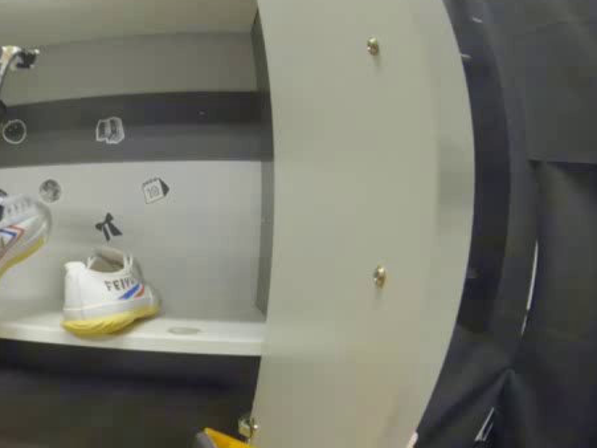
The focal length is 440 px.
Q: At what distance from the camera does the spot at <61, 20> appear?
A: 18.5 in
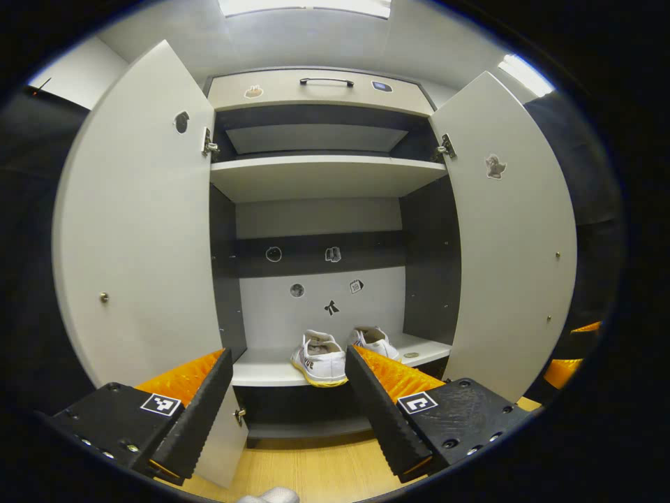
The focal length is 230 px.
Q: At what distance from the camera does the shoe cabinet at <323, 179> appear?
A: 17.7 in
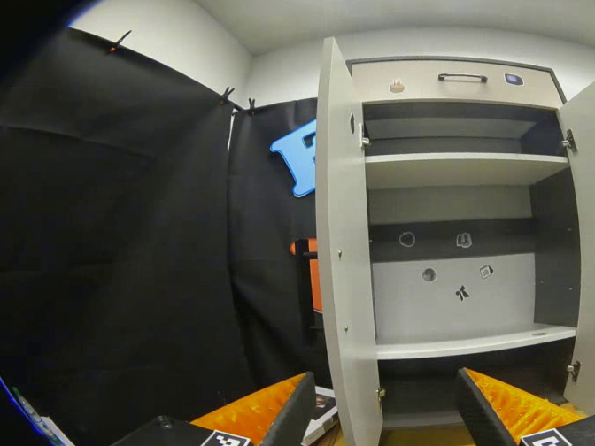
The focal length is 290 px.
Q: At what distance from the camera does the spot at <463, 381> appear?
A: 4.2 in
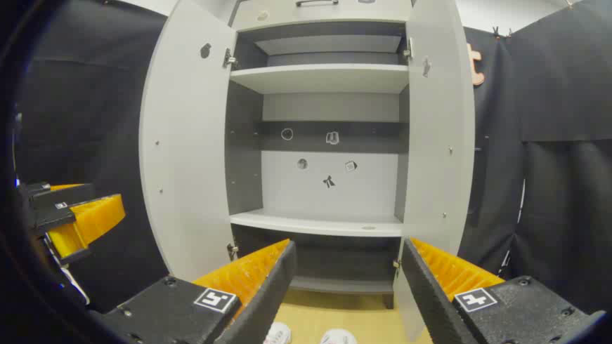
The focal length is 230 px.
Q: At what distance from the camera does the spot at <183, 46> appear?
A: 12.1 in
